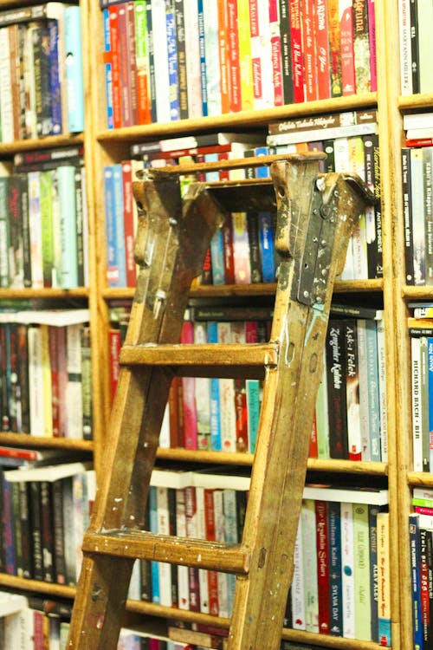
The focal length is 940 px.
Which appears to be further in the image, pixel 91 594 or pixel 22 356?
pixel 22 356

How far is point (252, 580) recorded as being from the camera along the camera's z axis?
4.43 ft

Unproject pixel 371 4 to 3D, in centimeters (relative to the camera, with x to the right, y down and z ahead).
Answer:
(28, -57, 168)

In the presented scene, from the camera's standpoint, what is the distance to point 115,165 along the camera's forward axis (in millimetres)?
2018

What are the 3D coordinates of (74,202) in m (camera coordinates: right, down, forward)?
(-0.31, -0.27, 2.06)

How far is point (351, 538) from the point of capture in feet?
5.68

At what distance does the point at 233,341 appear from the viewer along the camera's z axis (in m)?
1.85

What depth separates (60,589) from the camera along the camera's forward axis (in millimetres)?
2070

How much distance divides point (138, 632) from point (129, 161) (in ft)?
3.29

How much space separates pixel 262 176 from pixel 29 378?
73cm

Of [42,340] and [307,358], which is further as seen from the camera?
[42,340]

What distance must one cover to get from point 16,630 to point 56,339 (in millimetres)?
684

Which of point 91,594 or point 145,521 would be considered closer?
point 91,594

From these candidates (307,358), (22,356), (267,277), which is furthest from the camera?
(22,356)

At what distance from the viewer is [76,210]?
205 cm

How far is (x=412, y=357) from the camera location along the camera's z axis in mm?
1667

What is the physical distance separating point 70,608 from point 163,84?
1.15 metres

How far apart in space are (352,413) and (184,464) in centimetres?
47

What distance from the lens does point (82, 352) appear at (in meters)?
2.07

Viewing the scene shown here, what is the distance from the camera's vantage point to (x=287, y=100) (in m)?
1.78

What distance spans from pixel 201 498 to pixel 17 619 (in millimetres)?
596

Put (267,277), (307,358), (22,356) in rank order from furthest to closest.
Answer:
(22,356) → (267,277) → (307,358)

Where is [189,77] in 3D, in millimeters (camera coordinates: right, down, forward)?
(-55, -500, 1894)
